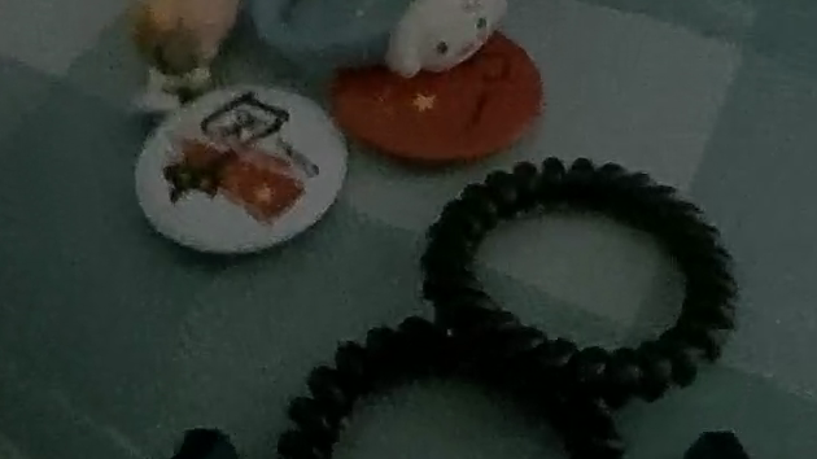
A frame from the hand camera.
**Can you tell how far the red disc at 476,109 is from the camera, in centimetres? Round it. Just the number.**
15

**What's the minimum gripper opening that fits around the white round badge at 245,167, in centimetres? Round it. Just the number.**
4

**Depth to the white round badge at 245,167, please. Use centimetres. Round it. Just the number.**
14

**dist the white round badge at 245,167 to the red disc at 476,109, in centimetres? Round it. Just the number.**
4

